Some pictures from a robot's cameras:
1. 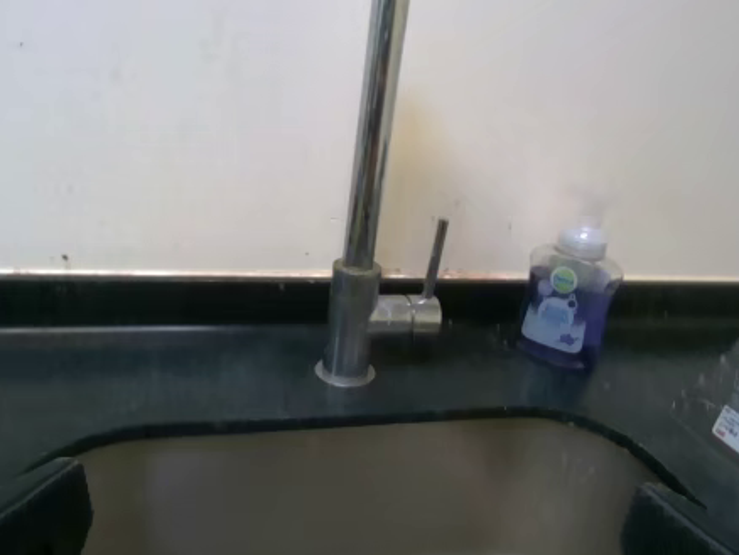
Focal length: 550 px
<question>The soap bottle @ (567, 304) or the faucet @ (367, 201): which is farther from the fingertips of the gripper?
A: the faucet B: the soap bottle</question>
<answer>B: the soap bottle</answer>
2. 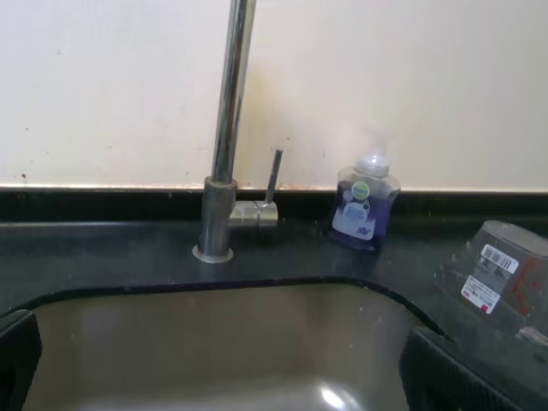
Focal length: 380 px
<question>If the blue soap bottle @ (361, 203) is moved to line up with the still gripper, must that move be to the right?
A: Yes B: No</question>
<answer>B: No</answer>
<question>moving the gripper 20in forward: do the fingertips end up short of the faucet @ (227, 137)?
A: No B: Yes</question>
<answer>A: No</answer>
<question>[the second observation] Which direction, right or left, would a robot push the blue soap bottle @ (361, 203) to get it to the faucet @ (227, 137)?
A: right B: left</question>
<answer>B: left</answer>
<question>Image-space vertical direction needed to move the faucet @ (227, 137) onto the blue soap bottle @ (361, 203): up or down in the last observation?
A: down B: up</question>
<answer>A: down</answer>
